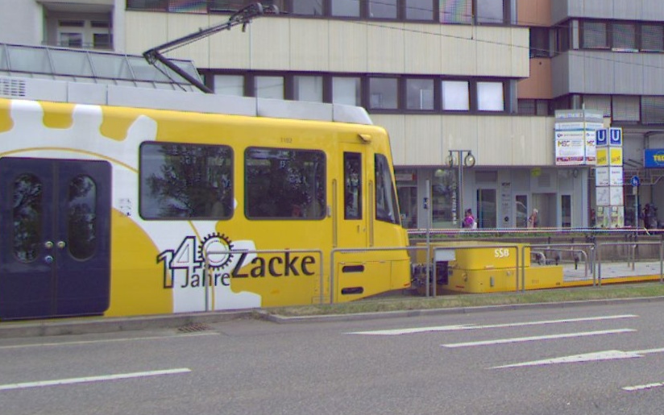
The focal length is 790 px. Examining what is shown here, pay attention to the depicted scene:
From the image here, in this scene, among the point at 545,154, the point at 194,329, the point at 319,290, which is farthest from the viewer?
the point at 545,154

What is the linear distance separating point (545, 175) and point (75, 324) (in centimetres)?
2931

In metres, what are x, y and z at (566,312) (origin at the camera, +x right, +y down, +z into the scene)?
(3.64, 1.57, 11.99)

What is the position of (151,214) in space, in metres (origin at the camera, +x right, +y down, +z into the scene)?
(-2.76, 0.11, 12.81)

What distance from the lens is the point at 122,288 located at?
12.6m

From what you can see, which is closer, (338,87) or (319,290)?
(319,290)

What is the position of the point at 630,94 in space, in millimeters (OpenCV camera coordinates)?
(15820, -5748, 40364)

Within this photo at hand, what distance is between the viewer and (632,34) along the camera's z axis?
4035 cm

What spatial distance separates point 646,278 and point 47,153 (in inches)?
469

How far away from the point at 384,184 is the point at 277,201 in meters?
2.31

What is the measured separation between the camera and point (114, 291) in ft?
41.2

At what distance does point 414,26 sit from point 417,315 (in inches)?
928

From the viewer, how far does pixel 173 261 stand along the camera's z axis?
12998 mm

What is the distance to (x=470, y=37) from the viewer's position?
3432cm

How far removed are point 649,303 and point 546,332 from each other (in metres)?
4.37

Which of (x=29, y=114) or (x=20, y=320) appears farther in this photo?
(x=29, y=114)

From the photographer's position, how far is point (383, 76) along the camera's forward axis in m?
36.6

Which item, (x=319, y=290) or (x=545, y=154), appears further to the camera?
(x=545, y=154)

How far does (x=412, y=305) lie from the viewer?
12.9 m

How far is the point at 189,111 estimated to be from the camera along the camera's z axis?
13.1m

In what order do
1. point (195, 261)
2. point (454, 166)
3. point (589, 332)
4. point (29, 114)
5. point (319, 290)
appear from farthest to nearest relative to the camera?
point (454, 166), point (319, 290), point (195, 261), point (29, 114), point (589, 332)

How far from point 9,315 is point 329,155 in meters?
5.52

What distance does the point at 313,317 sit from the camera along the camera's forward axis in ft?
39.2
